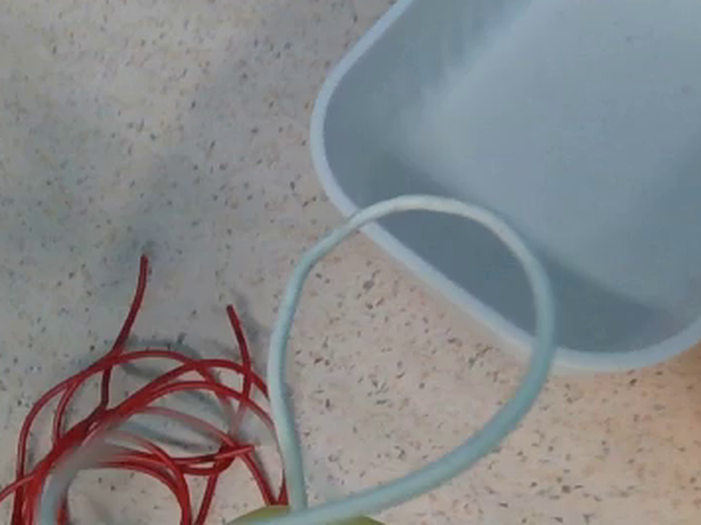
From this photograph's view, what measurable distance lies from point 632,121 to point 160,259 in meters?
0.220

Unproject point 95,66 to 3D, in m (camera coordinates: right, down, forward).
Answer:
(-0.133, -0.102, 0.395)

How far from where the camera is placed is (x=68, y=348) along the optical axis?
339mm

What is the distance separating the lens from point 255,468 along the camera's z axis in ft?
1.015

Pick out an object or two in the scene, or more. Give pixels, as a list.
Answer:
- whitish cable [545,320]

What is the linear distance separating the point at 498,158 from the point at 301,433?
14.8 centimetres

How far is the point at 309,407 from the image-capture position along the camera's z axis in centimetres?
31.9

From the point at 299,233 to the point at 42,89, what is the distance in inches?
6.44

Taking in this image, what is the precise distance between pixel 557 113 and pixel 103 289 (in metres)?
0.221

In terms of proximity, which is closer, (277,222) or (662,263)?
(662,263)

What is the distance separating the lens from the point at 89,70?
0.394 m

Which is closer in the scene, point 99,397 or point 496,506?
point 496,506

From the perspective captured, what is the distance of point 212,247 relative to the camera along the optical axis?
13.79 inches

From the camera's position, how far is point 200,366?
0.325 meters

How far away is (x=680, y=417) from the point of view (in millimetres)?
304

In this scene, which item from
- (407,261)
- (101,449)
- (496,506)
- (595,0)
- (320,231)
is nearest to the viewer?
(407,261)

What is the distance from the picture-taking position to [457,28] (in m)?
0.346

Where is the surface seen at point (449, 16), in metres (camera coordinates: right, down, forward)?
(0.042, -0.106, 0.336)
